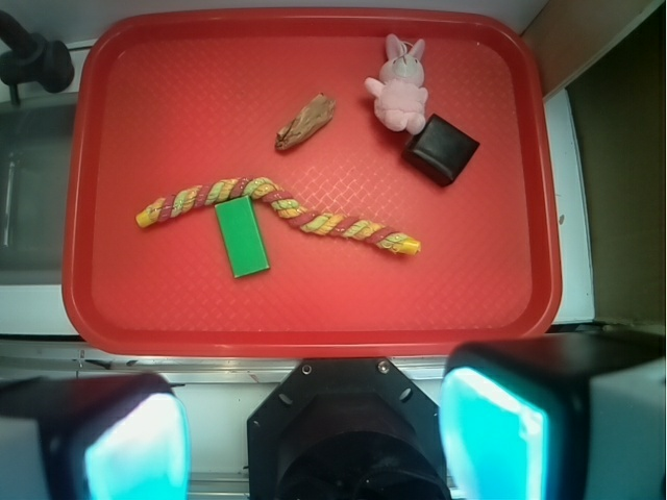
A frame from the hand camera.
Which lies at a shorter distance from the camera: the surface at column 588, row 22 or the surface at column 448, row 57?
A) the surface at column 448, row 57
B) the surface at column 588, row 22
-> B)
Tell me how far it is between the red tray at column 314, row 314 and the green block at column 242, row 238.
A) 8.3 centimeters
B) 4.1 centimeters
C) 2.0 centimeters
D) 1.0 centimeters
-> A)
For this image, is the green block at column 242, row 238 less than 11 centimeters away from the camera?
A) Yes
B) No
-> B)
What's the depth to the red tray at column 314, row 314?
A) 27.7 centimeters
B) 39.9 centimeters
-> A)
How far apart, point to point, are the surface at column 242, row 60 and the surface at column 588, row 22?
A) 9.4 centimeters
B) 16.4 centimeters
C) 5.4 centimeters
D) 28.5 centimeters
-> D)
